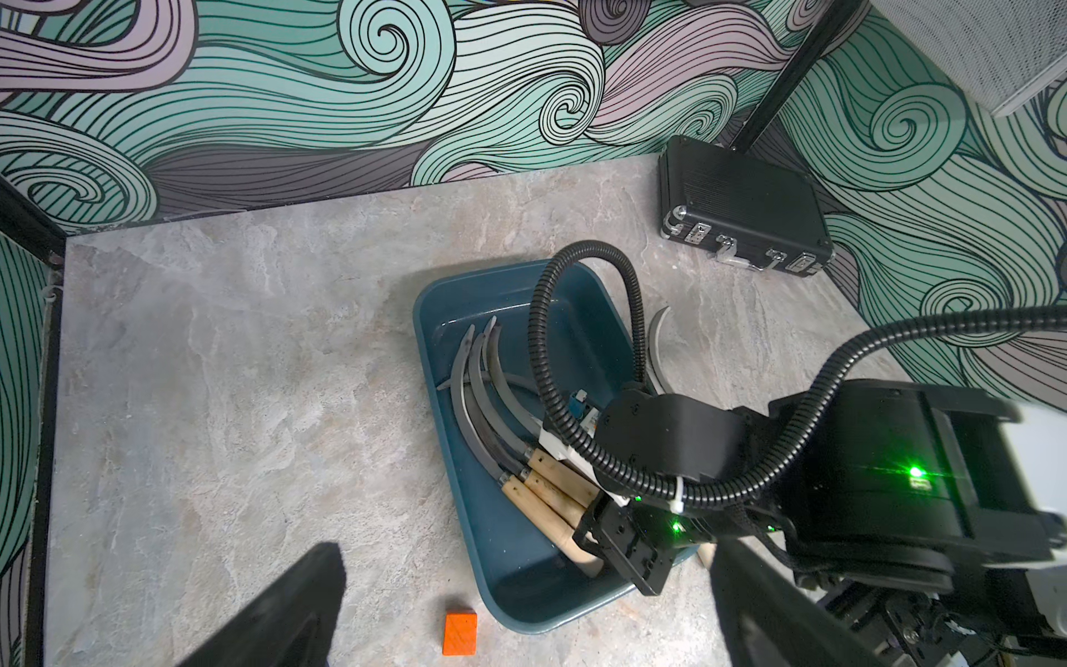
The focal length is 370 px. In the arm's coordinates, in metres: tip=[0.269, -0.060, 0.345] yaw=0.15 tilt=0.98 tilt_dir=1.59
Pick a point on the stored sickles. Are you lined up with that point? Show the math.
Stored sickles: pixel (536, 492)
Spot straight below the gripper: (469, 553)
Gap right in the picture ≈ 0.072 m
Gap up in the picture ≈ 0.056 m
Picture right, in the arm's axes = (cos(yaw), sin(yaw)) = (cos(0.15), sin(0.15)) = (0.989, 0.149)
Picture up, in the arm's axes = (-sin(yaw), cos(yaw)) = (-0.149, 0.989)
Move = gap right · picture right + gap up · picture up = 0.072 · (0.989, 0.149) + 0.056 · (-0.149, 0.989) = (0.063, 0.066) m
Target = tip + move = (0.269, -0.060) + (0.063, 0.066) = (0.332, 0.006) m
Distance to move = √(0.063² + 0.066²) = 0.091 m
Lined up (within 0.02 m)? 0.091 ≥ 0.02, so no
